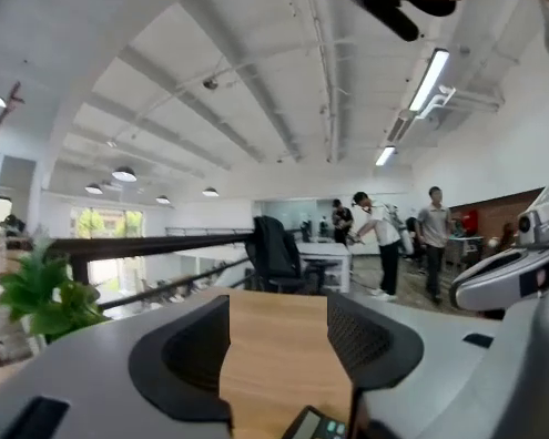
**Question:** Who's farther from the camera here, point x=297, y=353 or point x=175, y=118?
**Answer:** point x=175, y=118

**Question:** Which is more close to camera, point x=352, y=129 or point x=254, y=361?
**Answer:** point x=254, y=361

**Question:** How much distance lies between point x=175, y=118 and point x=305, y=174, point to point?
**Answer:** 4.44 m

